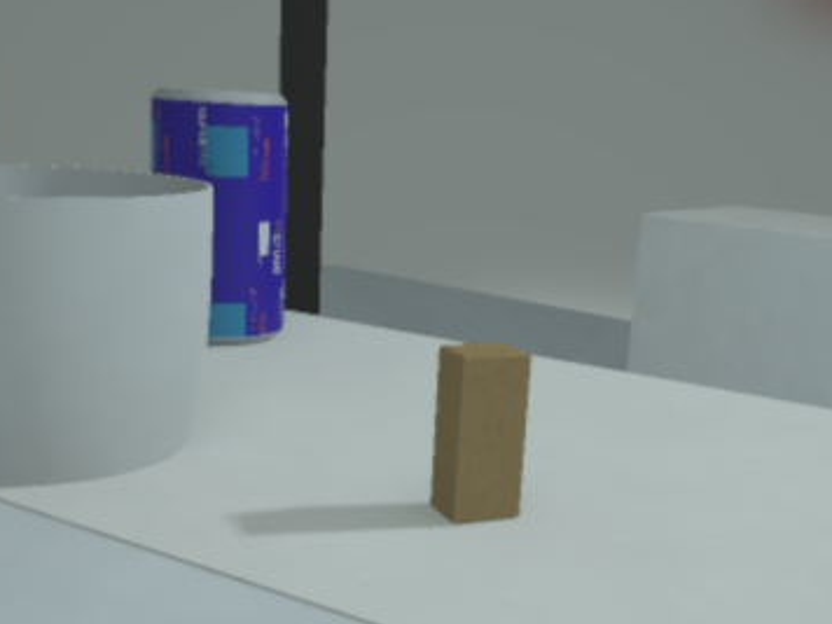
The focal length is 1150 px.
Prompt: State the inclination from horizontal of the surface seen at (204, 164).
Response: About 90 degrees.

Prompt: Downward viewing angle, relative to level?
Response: About 11 degrees.

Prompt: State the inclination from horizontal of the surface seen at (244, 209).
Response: About 90 degrees.

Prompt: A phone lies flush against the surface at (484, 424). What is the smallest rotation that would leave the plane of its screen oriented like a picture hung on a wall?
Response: About 0 degrees.

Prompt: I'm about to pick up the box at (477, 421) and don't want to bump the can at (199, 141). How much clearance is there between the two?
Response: About 23.4 cm.

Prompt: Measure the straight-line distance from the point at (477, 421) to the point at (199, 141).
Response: About 26.6 cm.

